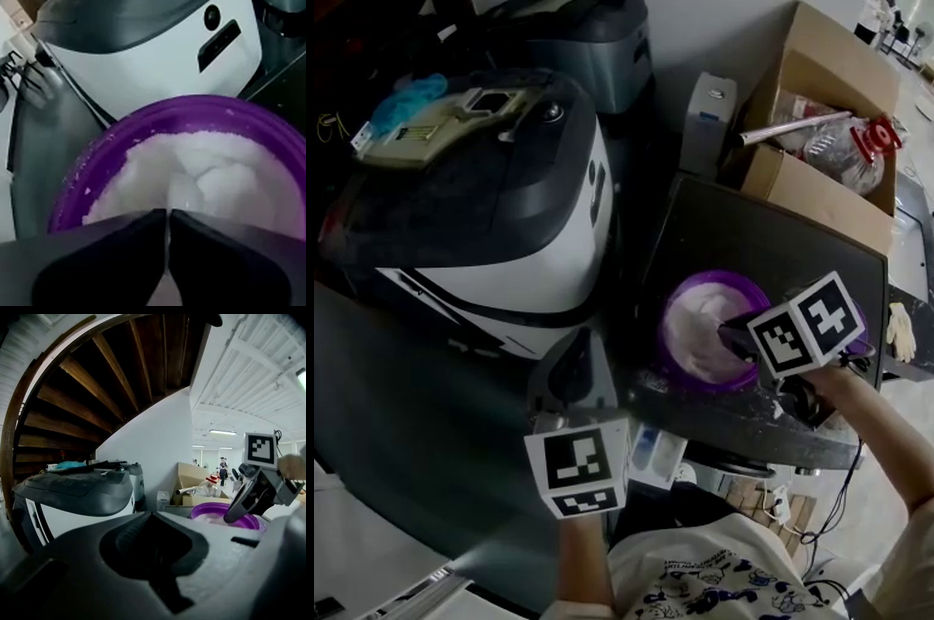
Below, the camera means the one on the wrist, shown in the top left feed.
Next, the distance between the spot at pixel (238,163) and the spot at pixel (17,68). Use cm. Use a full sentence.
The actual distance between the spot at pixel (238,163) and the spot at pixel (17,68) is close to 358.3 centimetres.

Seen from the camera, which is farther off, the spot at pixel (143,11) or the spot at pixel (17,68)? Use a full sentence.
In this photo, of the spot at pixel (143,11) and the spot at pixel (17,68), the more distant one is the spot at pixel (17,68).

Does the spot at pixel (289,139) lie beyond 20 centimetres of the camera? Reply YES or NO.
NO

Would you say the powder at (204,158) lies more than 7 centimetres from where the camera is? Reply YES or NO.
YES

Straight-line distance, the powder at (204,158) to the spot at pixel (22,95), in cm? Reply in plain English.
Straight-line distance, the powder at (204,158) to the spot at pixel (22,95): 357.3 centimetres.

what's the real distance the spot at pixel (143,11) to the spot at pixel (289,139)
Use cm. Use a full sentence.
The spot at pixel (143,11) and the spot at pixel (289,139) are 31.1 centimetres apart.

